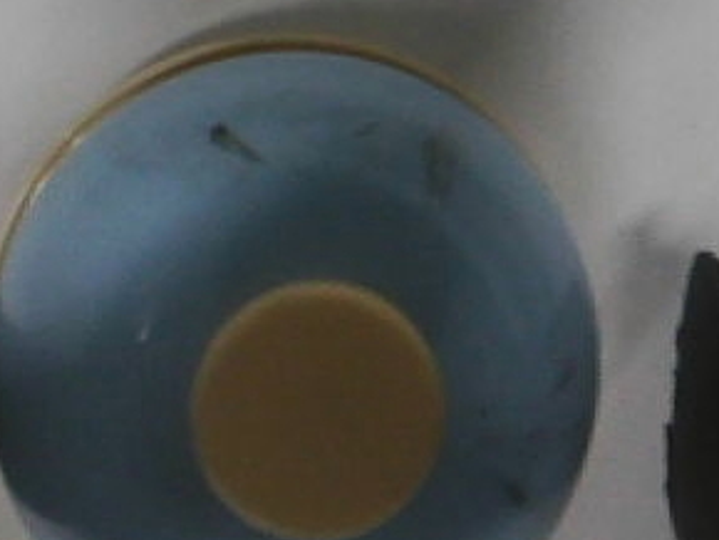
Please give distance of the point at (670, 288) from the point at (596, 469). Measure in centimetres. Answer in JSON. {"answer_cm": 2.2}
Need depth of the point at (554, 419) from the camera. Measure in centimetres. Answer in JSON. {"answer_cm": 10.8}
Tell me the depth offset from the point at (368, 201) to the point at (591, 167). Measure in centimetres. Answer in JSON. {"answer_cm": 3.6}
Which lies at a shorter distance from the camera: the point at (511, 392) or the point at (673, 13)? Answer in JSON. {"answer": "point at (511, 392)"}
How far is the point at (596, 469) from me, looking through this camera? Measure in centimetres. Answer in JSON. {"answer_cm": 14.3}
